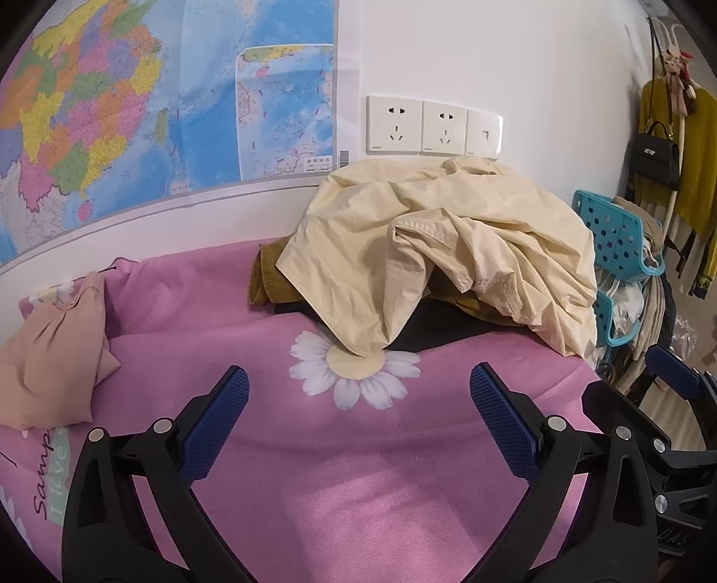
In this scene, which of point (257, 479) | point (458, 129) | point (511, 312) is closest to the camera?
point (257, 479)

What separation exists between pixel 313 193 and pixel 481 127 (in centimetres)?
31.8

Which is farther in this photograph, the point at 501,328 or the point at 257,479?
the point at 501,328

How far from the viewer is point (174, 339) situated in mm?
303

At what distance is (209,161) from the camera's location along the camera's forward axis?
1.009 feet

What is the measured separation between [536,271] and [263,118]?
15.67 inches

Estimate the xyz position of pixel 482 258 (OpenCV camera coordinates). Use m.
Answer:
(0.119, -0.031, 0.248)

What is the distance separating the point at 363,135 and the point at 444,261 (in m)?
0.232

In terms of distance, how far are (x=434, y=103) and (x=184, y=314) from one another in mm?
513

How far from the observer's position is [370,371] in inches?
11.18

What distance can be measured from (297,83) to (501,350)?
43.4cm

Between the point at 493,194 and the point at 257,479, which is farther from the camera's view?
the point at 493,194

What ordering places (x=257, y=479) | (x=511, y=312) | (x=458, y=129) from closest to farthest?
(x=257, y=479), (x=511, y=312), (x=458, y=129)

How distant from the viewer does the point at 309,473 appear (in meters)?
0.187

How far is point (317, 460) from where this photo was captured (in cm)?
19.8

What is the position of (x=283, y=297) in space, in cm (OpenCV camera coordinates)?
(-9.0, 0.9, 31.7)

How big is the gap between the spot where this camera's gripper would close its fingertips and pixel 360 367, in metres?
0.166

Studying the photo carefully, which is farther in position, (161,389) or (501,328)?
(501,328)

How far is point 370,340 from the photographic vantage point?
0.288 metres

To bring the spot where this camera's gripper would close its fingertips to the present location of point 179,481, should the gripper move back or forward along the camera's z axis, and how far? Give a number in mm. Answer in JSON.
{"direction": "back", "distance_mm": 87}

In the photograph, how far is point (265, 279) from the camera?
12.31 inches

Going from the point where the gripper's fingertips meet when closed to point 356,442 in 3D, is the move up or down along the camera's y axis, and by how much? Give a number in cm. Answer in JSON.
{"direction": "down", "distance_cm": 9.9}

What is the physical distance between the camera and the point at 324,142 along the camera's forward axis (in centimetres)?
34.5

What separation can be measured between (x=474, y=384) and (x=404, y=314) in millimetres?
179

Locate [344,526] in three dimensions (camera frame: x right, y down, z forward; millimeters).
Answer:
(-11, 177, 149)

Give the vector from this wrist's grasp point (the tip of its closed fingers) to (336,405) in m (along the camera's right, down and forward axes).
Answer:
(-0.022, 0.076, 0.118)

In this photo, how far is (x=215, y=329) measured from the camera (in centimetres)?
32.6
